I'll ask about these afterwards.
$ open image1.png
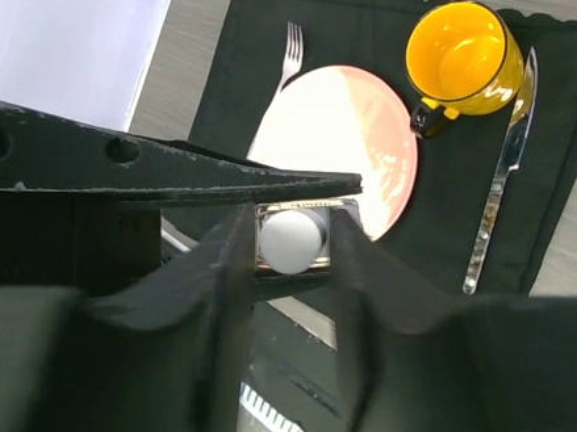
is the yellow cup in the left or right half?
right

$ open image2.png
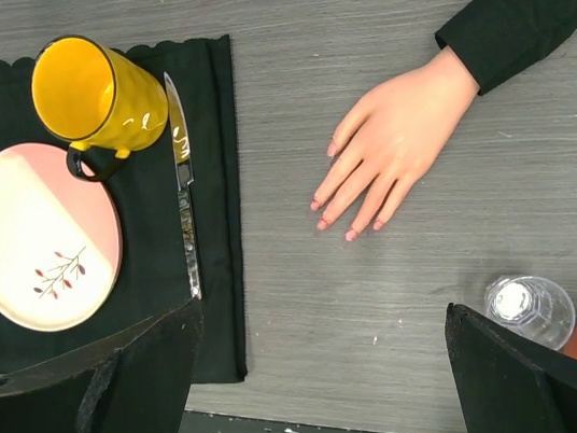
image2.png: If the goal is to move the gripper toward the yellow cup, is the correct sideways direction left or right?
left

